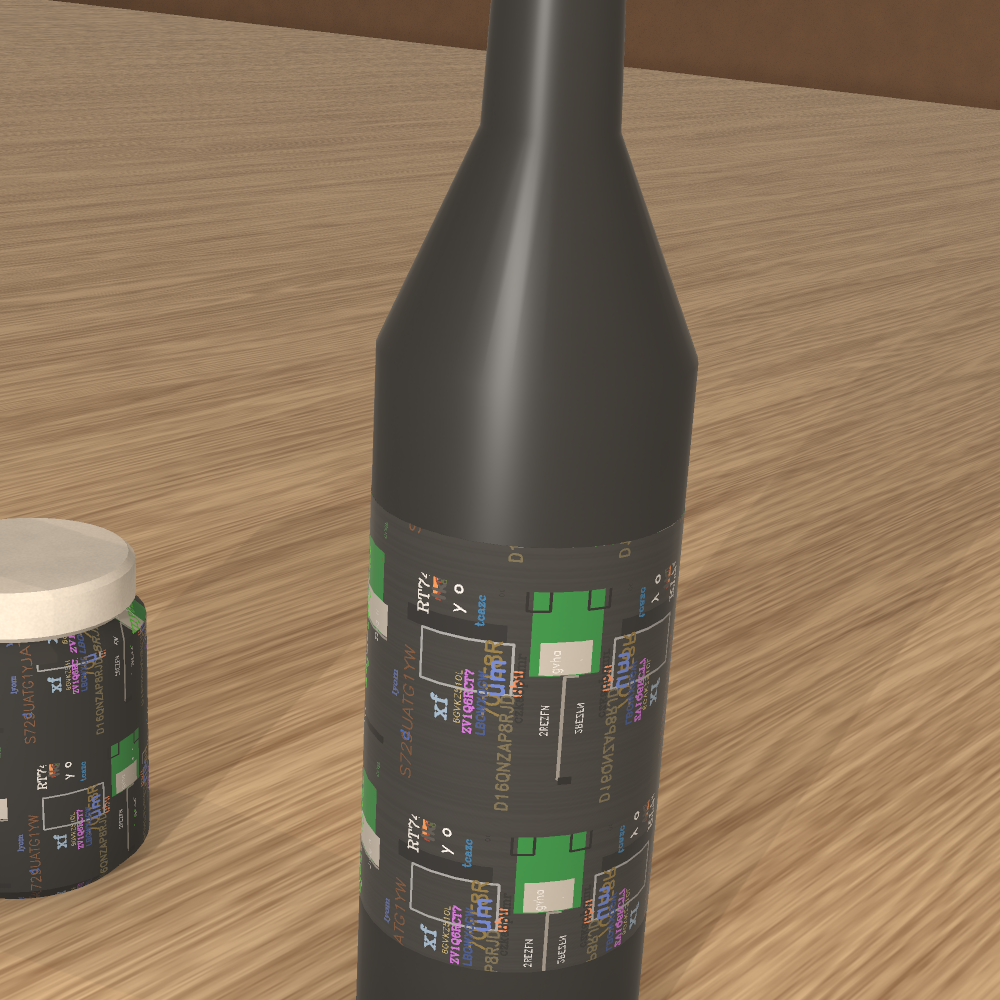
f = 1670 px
> What's farther from the viewpoint: the spot at <359, 141> or the spot at <647, 821>?
The spot at <359, 141>.
> Is the spot at <310, 245> out past 0.7 metres from the camera? Yes or no?
Yes.
> Relative to the camera, is the spot at <995, 4> nearer than the spot at <558, 349>? Yes or no?
No.
> As seen in the photo, which lies farther from the camera: the spot at <980, 123> or the spot at <628, 443>?
I think the spot at <980, 123>.
> So how far is the spot at <558, 349> from the spot at <995, 4> (metres)?
approx 3.15 metres
> Quick check: how far is the spot at <310, 245> from the spot at <647, 821> (metres)?
Around 1.16 metres.
